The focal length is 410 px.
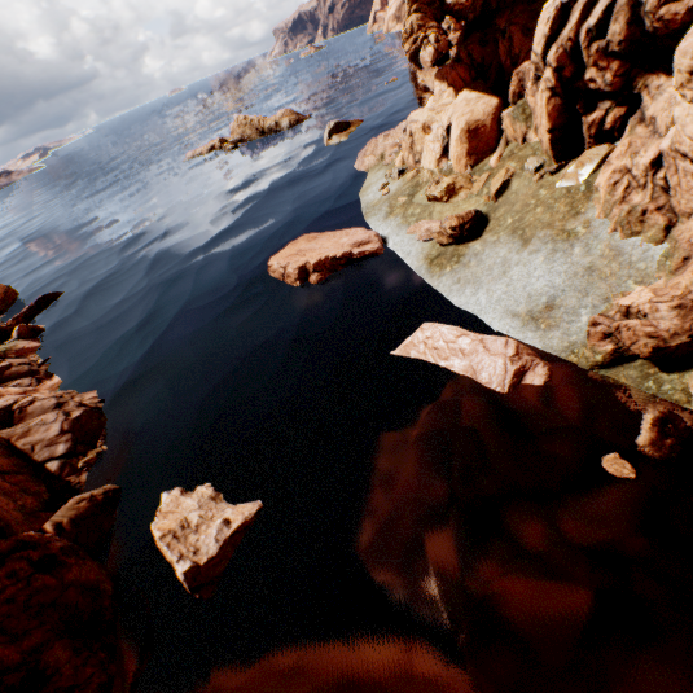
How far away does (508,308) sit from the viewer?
11.0 m

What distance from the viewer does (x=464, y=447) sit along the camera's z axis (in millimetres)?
8860

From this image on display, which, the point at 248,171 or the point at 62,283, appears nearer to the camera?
the point at 62,283

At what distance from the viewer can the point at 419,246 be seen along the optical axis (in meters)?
15.0

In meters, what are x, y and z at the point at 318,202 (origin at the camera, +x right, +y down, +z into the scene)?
(-1.60, -8.16, 22.94)

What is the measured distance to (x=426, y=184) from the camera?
17.0m

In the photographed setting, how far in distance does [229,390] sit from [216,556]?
17.5 ft

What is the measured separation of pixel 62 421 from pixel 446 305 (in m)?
12.4

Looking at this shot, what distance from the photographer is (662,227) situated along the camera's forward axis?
8628 millimetres

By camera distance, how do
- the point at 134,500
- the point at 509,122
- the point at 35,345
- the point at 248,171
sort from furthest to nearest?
the point at 248,171, the point at 35,345, the point at 509,122, the point at 134,500

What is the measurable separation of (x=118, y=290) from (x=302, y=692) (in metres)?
22.2

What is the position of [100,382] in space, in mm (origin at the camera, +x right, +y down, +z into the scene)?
(-9485, 1345, 16329)

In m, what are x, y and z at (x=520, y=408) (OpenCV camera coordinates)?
(3.79, 1.33, 9.05)

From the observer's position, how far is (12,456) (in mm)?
12395

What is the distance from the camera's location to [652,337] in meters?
7.80

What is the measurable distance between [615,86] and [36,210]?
75.5 metres

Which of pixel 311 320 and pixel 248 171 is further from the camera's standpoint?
pixel 248 171

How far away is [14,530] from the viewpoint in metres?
9.73

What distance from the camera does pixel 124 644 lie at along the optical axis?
27.7ft

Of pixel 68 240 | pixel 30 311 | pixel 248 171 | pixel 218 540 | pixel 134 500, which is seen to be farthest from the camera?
pixel 68 240

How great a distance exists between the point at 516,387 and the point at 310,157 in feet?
89.9

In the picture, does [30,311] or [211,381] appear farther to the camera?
[30,311]

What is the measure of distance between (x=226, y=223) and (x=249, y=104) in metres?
62.4
